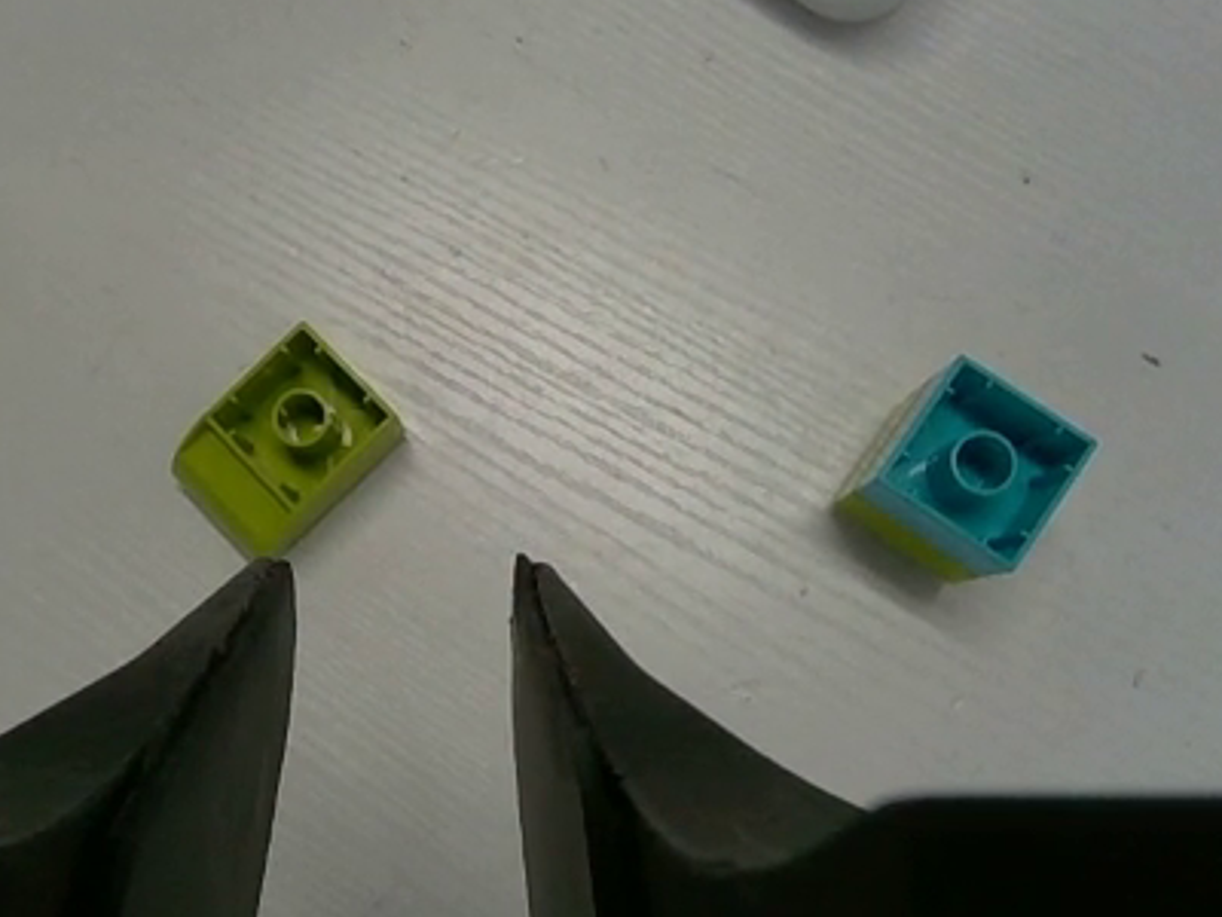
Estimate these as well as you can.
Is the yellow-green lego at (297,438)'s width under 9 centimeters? yes
